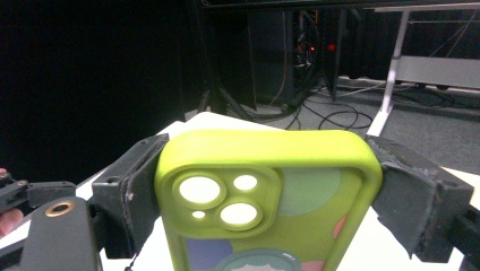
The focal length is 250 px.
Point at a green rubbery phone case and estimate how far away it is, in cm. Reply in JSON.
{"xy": [265, 193], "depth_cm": 7.8}
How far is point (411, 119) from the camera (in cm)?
157.2
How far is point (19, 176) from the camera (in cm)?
85.5
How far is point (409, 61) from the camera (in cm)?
139.8
